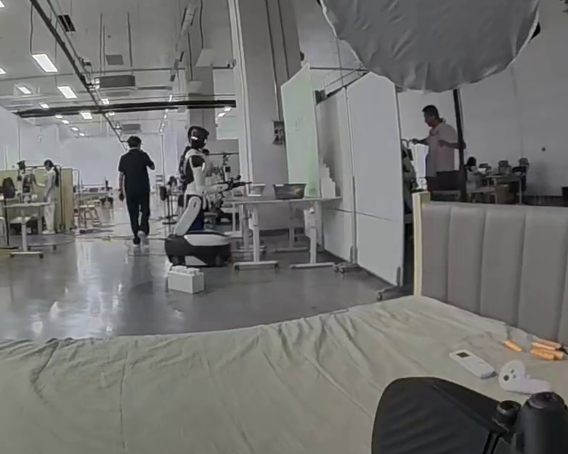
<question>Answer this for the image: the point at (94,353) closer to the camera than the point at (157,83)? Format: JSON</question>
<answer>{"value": true}</answer>
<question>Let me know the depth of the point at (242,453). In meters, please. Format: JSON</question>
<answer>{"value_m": 0.67}</answer>
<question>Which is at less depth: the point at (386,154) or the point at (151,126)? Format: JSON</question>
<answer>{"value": "point at (386,154)"}</answer>
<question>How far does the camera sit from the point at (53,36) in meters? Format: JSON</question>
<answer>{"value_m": 6.34}</answer>
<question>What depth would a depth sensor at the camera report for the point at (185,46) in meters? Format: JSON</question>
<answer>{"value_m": 7.42}</answer>
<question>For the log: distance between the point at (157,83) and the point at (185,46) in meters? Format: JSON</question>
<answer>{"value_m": 0.94}</answer>
